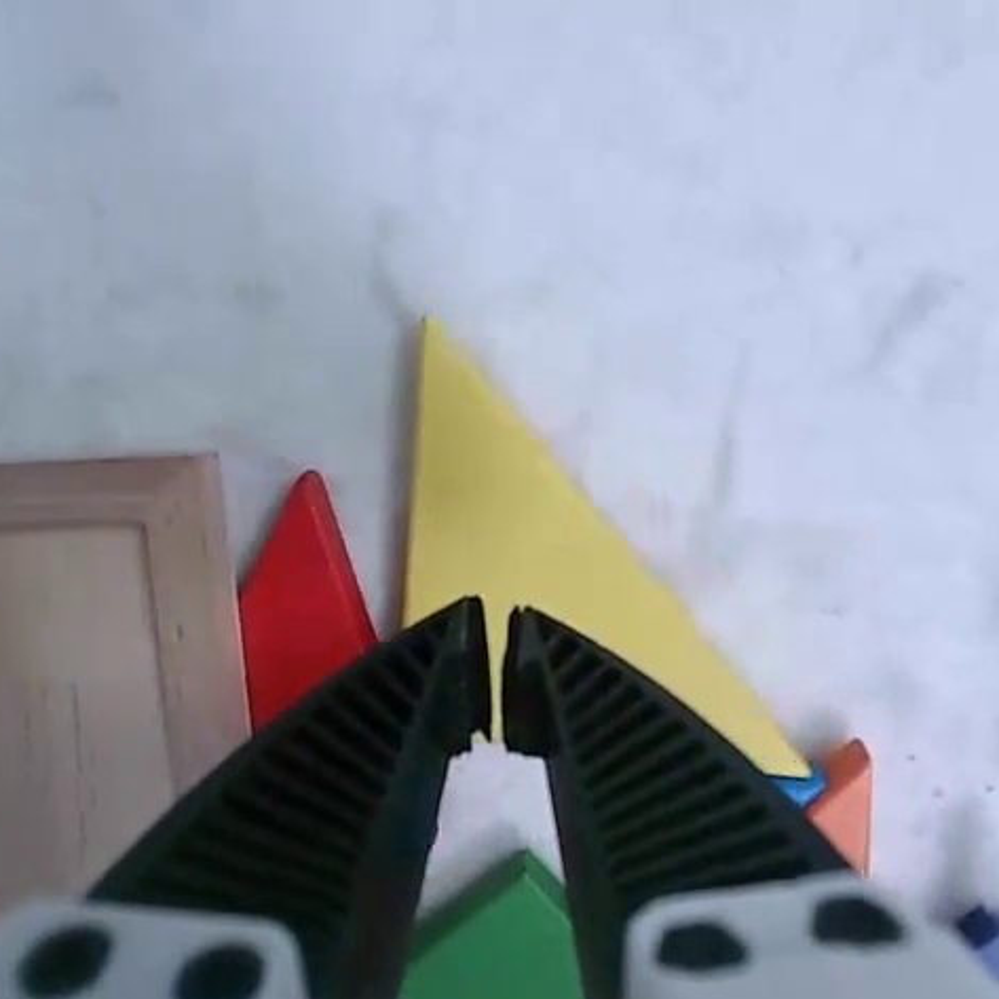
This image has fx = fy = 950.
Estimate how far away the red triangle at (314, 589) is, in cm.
16.1
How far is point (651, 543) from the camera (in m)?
0.162
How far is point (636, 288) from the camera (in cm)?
15.7
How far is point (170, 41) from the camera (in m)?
0.156
